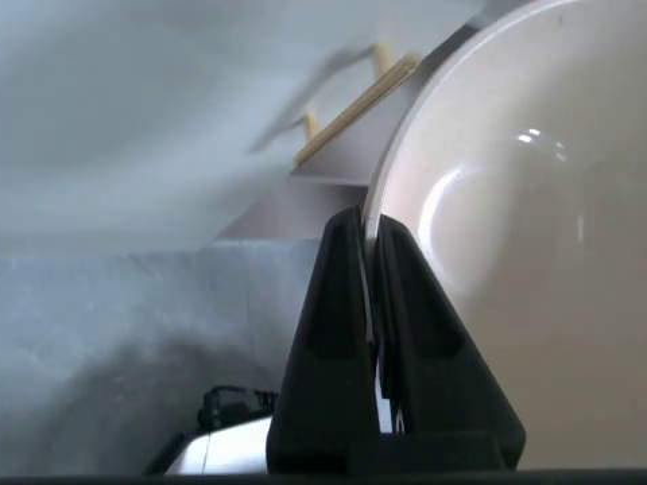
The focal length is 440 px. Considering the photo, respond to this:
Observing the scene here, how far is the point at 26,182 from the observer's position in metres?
0.34

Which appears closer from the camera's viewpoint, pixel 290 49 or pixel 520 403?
pixel 520 403

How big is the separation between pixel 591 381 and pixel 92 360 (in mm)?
740

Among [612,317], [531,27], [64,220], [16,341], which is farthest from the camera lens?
[16,341]

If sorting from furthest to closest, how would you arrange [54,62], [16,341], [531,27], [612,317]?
1. [16,341]
2. [54,62]
3. [612,317]
4. [531,27]

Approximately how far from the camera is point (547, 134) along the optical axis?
0.15 metres

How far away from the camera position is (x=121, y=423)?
0.72 meters

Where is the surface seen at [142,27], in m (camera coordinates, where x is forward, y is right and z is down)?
(0.193, -0.079, -0.094)

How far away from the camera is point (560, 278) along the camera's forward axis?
0.537ft

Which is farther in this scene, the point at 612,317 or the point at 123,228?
the point at 123,228

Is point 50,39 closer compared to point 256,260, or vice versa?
point 50,39

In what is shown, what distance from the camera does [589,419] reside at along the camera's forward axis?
14.0cm

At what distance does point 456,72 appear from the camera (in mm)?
120

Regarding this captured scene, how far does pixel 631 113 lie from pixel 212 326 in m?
0.77

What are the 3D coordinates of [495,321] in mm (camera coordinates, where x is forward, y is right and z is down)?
(162, 64, 29)

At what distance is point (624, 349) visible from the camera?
15.0 centimetres

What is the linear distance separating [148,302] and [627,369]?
74.5 cm

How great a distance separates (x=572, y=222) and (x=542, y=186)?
18mm

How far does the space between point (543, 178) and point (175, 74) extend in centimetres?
18.6

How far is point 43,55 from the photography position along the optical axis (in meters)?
0.20

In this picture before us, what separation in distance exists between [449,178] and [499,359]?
0.223ft

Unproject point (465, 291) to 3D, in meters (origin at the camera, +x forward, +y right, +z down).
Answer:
(0.163, 0.053, 0.018)

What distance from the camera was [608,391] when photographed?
0.473 ft
